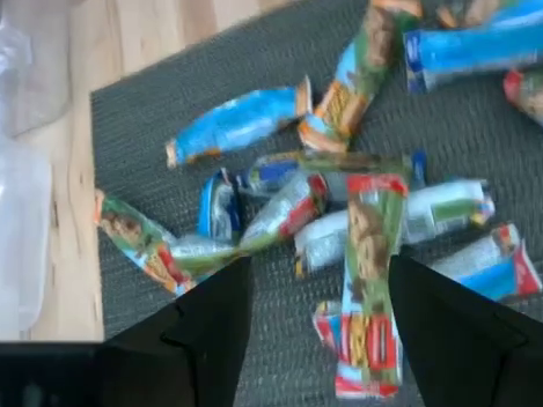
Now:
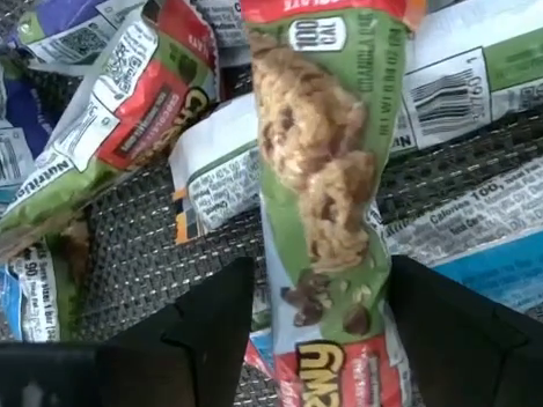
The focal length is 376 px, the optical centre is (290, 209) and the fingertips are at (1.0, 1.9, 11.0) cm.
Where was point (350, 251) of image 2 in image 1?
[375, 273]
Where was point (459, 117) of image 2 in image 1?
[424, 231]
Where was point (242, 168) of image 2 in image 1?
[332, 241]
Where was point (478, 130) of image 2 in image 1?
[434, 238]
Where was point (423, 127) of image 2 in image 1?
[411, 234]
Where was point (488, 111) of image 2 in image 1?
[435, 229]
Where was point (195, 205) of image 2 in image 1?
[308, 257]
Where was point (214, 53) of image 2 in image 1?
[325, 195]
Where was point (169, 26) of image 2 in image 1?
[313, 184]
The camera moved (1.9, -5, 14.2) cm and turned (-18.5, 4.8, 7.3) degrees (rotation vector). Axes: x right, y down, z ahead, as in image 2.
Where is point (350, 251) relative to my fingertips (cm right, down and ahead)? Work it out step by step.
Match in image 1: (375, 273)
Lens distortion: small
With the camera's turn undone = (375, 273) rotated by (18.5, -4.8, -7.3) degrees = (342, 142)
Shift in y = 142 − 251 = -109 px
Pixels from centre = 142 − 209 = -67 px
Depth = (focal length × move down − pixels from centre × move ahead) / shift = (376 × (-5) − (-67) × 14.2) / (-109) = (-1880 − (-951.4)) / (-109) = -928.6 / (-109) = 8.5 cm
Right of the camera = (x − centre x) × depth / focal length = (350 − 290) × 8.5 / 376 = 1.4 cm
Down from the camera = (y − centre y) × depth / focal length = (251 − 209) × 8.5 / 376 = 0.9 cm
From the fingertips = (right, down, depth) − fingertips = (1.4, 0.9, 8.5) − (1.0, 1.9, 11.0) = (0.4, -1.0, -2.5) cm
Would closing now pinch that exact spot? maybe
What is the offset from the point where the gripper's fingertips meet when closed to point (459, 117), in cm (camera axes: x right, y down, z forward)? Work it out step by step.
Match in image 1: (424, 231)
Lens distortion: small
With the camera's turn undone = (424, 231) rotated by (18.5, -4.8, -7.3) degrees = (388, 93)
Shift in x = 388 − 459 = -71 px
Pixels from centre = 388 − 290 = 98 px
Depth = (focal length × move right − pixels from centre × move ahead) / shift = (376 × 1.9 − 98 × 14.2) / (-71) = (714.4 − 1391.6) / (-71) = -677.2 / (-71) = 9.5 cm
Right of the camera = (x − centre x) × depth / focal length = (459 − 290) × 9.5 / 376 = 4.3 cm
Down from the camera = (y − centre y) × depth / focal length = (117 − 209) × 9.5 / 376 = -2.3 cm
From the fingertips = (right, down, depth) − fingertips = (4.3, -2.3, 9.5) − (1.0, 1.9, 11.0) = (3.3, -4.2, -1.5) cm
Would closing now pinch that exact spot? no
